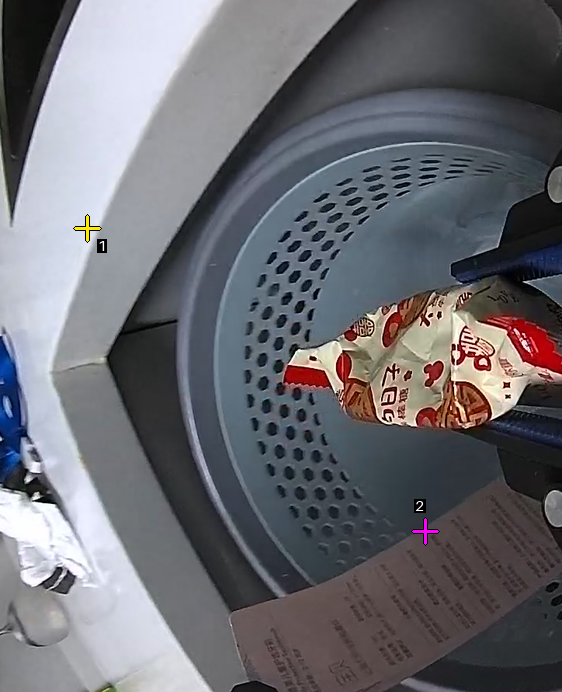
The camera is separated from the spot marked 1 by 15.7 cm.
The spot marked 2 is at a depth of 18.3 cm.
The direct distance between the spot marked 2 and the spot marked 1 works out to 17.7 cm.
